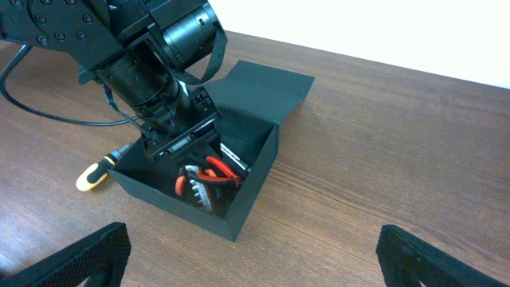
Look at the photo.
**Question:** Please report the distance between the fingertips and the yellow-handled screwdriver at (94, 177).
**Answer:** 43.7 cm

